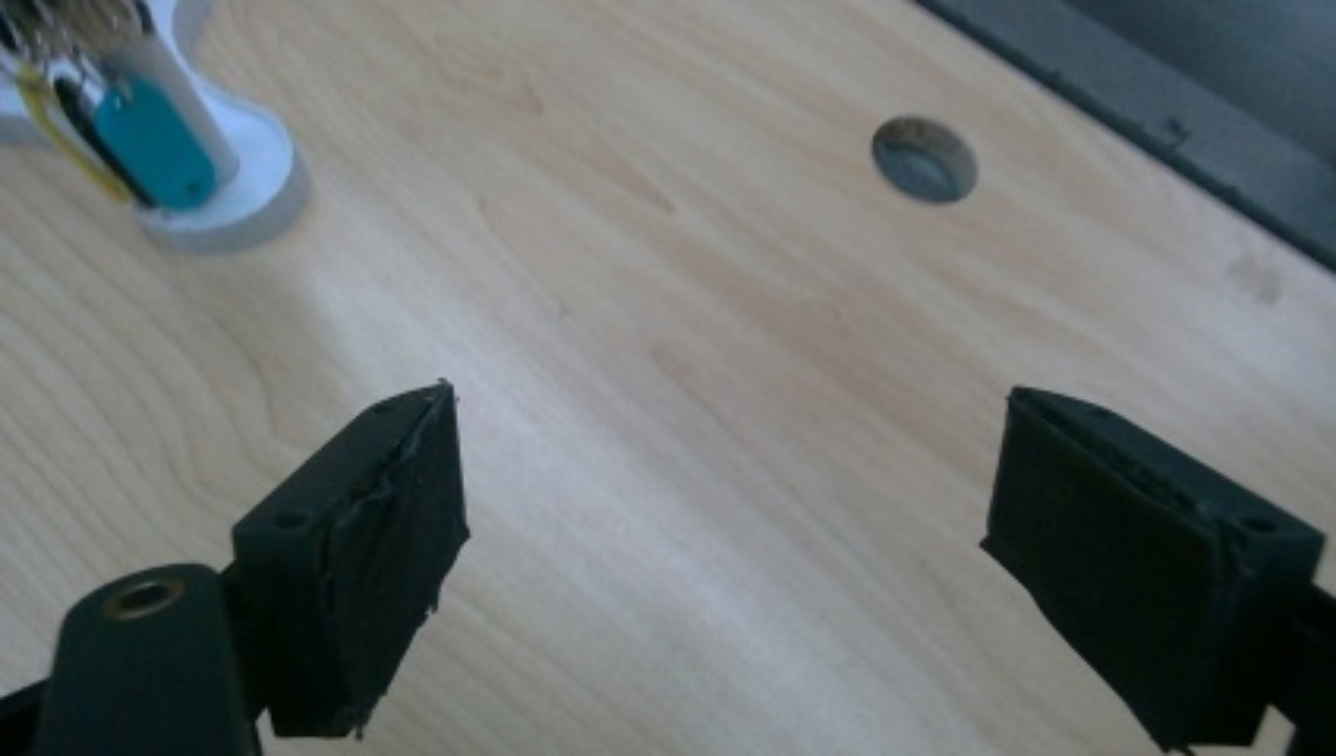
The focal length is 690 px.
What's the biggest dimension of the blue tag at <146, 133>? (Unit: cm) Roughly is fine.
Around 5 centimeters

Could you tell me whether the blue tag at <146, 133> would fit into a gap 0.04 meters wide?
Yes

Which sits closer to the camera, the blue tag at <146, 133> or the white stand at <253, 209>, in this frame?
The blue tag

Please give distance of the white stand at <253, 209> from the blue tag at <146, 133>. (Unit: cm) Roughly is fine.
Around 4 centimeters

